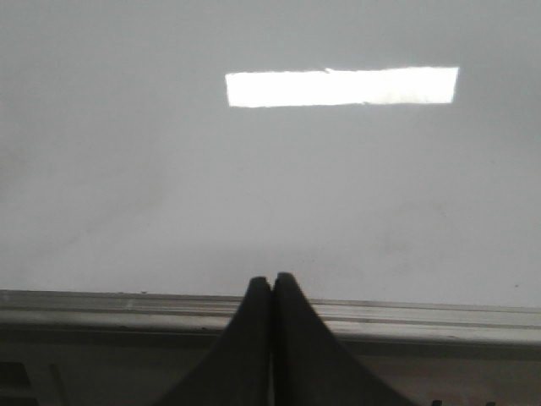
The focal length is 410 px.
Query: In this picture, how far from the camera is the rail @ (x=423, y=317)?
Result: The distance from the camera to the rail @ (x=423, y=317) is 9.1 in.
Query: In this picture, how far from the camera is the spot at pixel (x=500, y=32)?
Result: The distance from the camera to the spot at pixel (x=500, y=32) is 10.5 in.
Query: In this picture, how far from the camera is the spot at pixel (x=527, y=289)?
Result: The distance from the camera to the spot at pixel (x=527, y=289) is 9.1 in.
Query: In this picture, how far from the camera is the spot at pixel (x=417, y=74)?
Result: The distance from the camera to the spot at pixel (x=417, y=74) is 10.4 in.
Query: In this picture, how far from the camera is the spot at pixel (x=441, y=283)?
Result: The distance from the camera to the spot at pixel (x=441, y=283) is 9.3 in.
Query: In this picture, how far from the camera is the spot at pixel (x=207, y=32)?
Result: The distance from the camera to the spot at pixel (x=207, y=32) is 11.0 in.
